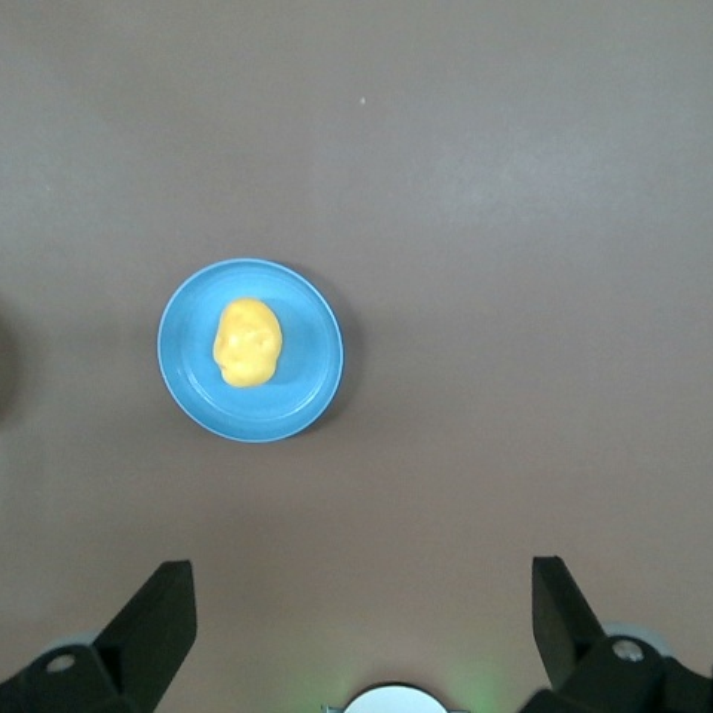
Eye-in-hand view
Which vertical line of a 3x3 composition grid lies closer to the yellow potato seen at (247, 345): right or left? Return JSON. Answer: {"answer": "left"}
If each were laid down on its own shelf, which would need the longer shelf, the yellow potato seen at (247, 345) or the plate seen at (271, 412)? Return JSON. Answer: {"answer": "the plate"}
